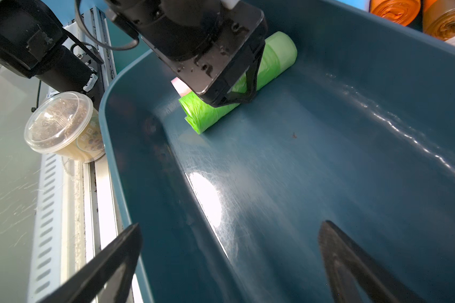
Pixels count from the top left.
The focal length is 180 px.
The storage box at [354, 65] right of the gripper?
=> Yes.
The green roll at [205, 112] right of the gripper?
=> No.
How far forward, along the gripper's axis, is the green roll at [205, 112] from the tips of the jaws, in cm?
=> The green roll at [205, 112] is 13.3 centimeters ahead.
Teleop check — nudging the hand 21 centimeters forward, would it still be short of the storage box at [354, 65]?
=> No.
